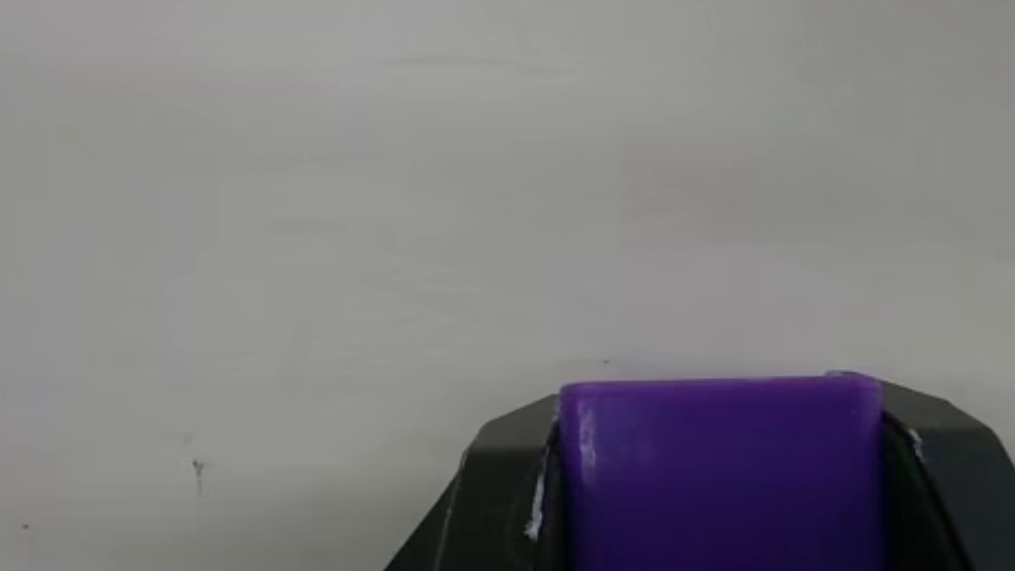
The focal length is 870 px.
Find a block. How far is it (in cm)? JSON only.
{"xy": [726, 536], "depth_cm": 7.8}
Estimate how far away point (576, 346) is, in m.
0.10
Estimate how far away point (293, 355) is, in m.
0.10
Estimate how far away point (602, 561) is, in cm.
7.8
